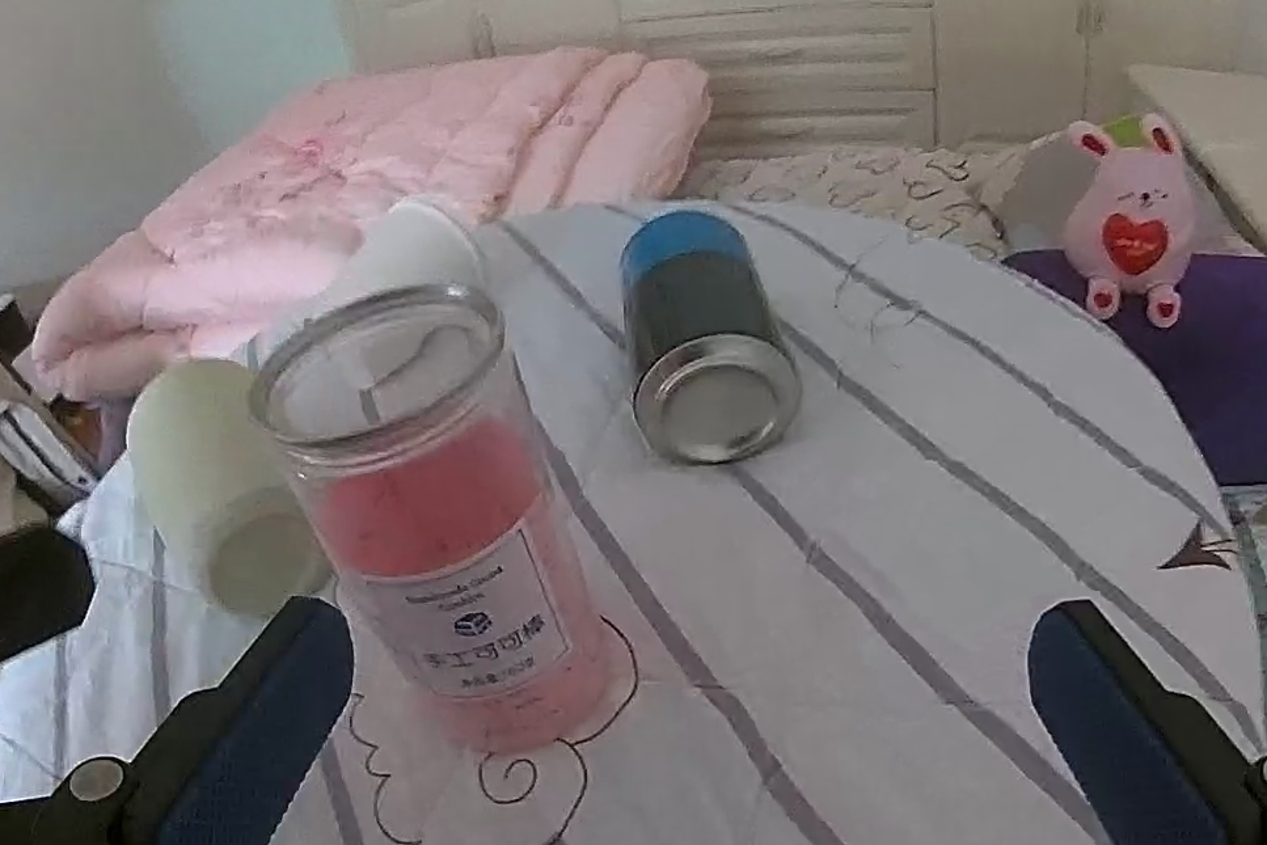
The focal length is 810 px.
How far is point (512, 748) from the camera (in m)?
0.230
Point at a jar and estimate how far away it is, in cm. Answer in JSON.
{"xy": [400, 422], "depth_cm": 16.8}
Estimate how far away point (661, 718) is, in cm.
23.7
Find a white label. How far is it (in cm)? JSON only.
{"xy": [473, 629], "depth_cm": 19.7}
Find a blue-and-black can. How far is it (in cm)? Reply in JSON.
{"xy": [719, 393], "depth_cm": 30.5}
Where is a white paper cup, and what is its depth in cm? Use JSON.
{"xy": [211, 482], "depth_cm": 26.6}
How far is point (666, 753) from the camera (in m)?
0.226
